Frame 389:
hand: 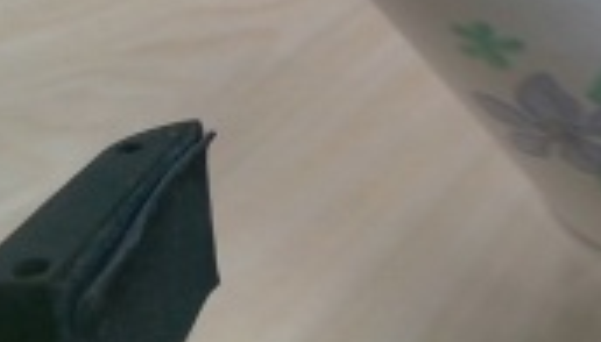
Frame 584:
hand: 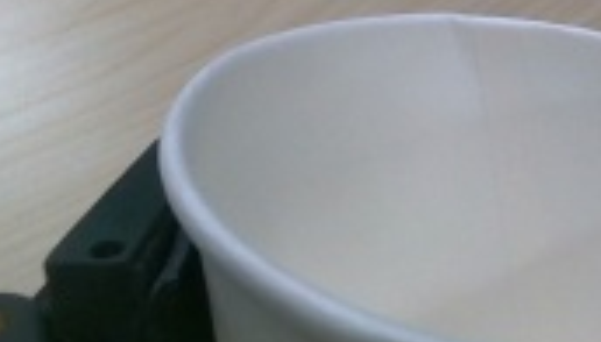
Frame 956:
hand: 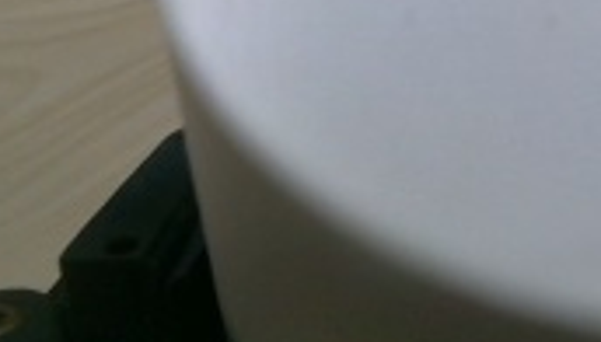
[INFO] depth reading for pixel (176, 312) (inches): 3
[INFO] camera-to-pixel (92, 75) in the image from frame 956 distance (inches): 13
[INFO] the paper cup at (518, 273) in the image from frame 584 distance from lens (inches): 4
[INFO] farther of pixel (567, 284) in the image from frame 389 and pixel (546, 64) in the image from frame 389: pixel (567, 284) in the image from frame 389
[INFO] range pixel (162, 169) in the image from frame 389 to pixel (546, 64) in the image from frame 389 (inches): 2
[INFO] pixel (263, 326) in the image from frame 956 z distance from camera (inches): 3
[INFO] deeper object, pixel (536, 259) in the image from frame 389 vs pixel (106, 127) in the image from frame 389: pixel (536, 259) in the image from frame 389
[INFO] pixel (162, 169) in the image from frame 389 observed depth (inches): 4
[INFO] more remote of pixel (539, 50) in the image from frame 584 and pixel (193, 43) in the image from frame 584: pixel (193, 43) in the image from frame 584
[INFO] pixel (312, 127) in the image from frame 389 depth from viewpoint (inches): 12
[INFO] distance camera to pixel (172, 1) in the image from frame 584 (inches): 14
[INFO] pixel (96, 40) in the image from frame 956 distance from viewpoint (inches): 14
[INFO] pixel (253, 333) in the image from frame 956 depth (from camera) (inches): 3
